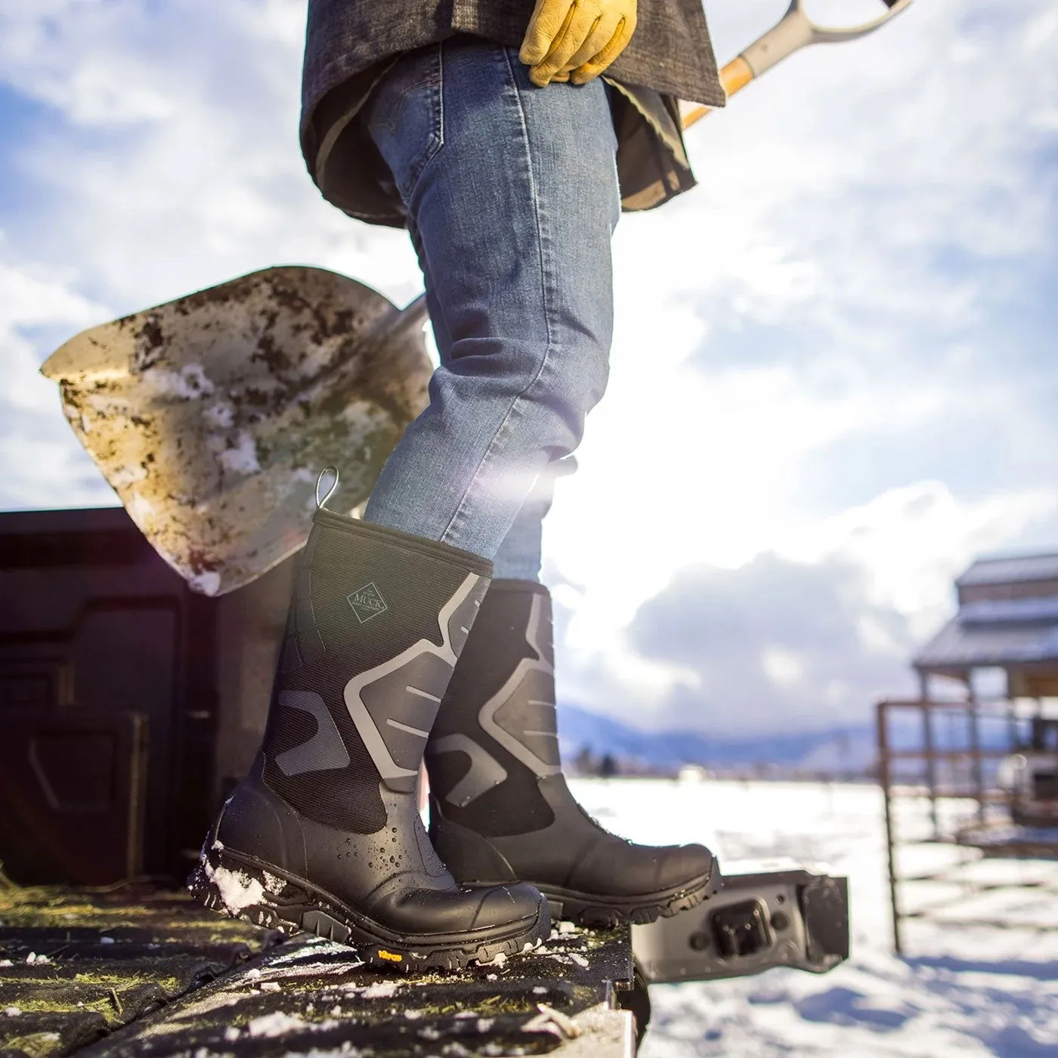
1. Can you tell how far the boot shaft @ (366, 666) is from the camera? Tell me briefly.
Somewhere near 1.115 meters.
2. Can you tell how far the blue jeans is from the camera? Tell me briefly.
Somewhere near 1.162 meters.
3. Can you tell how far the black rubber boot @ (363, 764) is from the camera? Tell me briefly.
Somewhere near 1.115 meters.
